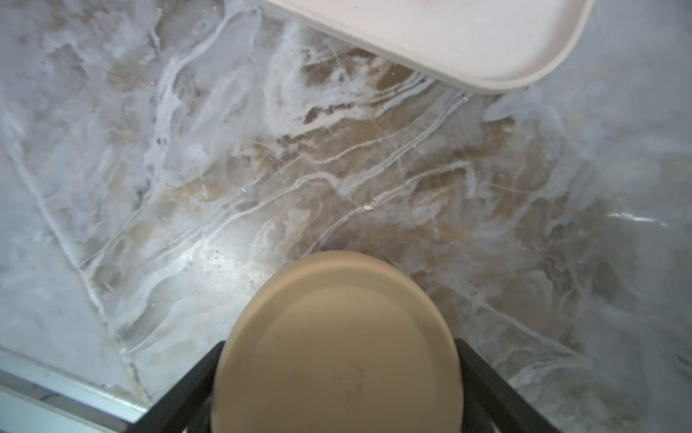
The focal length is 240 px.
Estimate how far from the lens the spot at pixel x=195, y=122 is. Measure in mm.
117 mm.

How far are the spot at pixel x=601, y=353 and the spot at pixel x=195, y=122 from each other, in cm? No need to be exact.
22 cm.

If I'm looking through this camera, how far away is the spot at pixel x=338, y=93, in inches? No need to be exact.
5 in.

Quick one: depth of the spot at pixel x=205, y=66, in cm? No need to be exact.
12 cm.

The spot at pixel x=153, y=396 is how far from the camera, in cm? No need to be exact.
12 cm.

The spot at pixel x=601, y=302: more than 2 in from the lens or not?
Yes.

